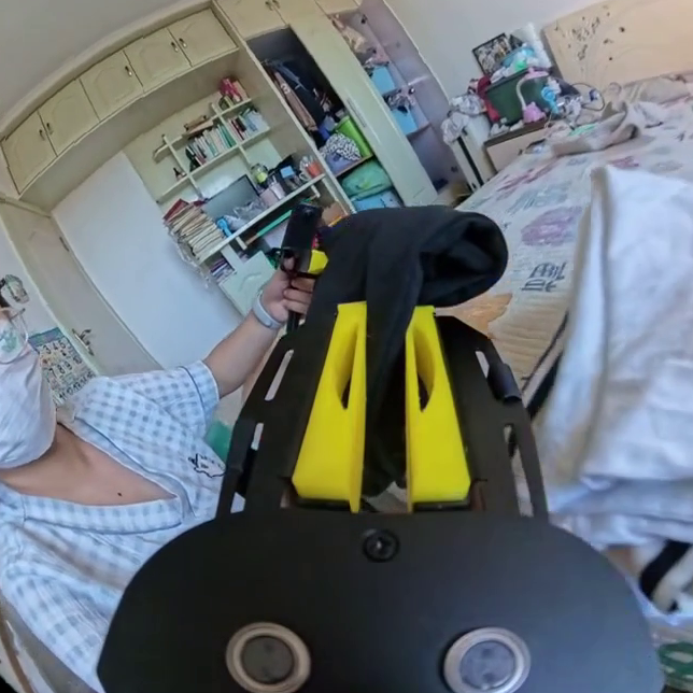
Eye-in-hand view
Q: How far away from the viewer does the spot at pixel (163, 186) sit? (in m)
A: 2.52
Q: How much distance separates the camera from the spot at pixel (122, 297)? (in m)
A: 2.59
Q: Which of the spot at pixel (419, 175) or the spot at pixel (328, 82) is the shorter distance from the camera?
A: spot at pixel (328, 82)
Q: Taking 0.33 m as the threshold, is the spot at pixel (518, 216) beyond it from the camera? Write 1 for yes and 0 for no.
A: 1
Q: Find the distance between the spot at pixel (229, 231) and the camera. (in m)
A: 2.48
